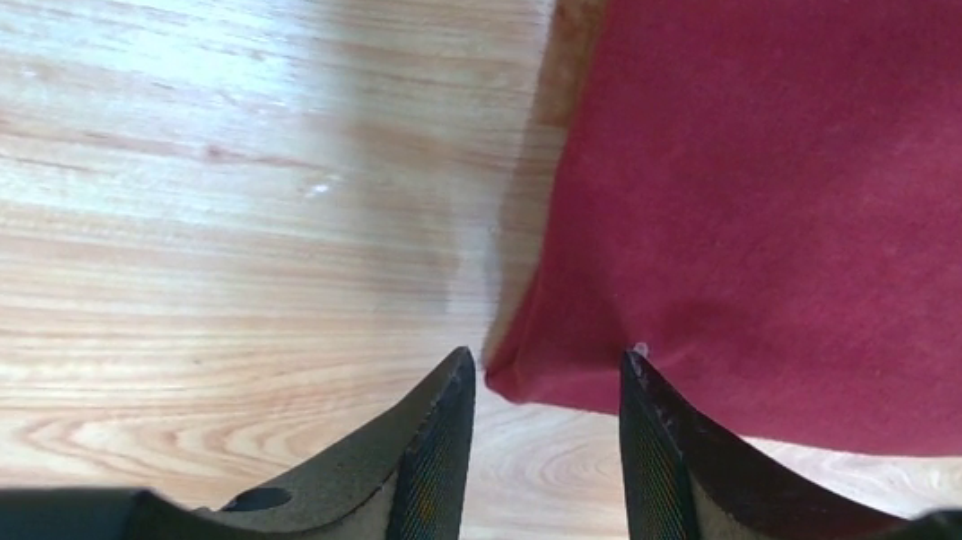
(1) how far left-right is the red cloth at (831,189) relative to the hand
[A] 5.9 cm right
[B] 5.9 cm left
Solution: A
(2) How far forward along the approach axis does the red cloth at (831,189) sit relative to the gripper's fingertips?
[A] 1.4 cm
[B] 0.8 cm
[C] 0.4 cm
[D] 2.6 cm
Solution: D
